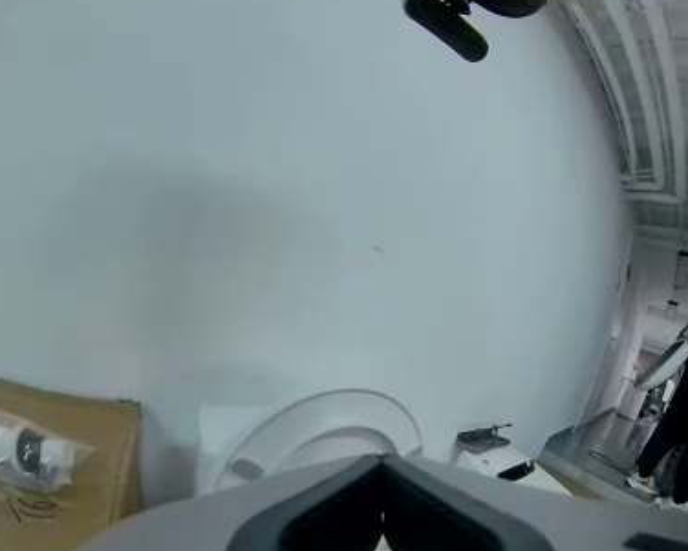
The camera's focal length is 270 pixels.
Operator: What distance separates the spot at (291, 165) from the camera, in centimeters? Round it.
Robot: 50 cm.
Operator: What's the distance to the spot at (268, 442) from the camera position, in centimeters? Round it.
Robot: 28 cm.
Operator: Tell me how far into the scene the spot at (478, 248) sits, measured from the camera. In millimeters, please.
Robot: 765 mm.
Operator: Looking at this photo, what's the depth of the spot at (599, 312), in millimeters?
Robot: 1575 mm.
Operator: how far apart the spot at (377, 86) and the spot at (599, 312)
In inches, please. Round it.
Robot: 87 in.
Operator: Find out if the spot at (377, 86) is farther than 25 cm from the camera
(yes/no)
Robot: Yes.
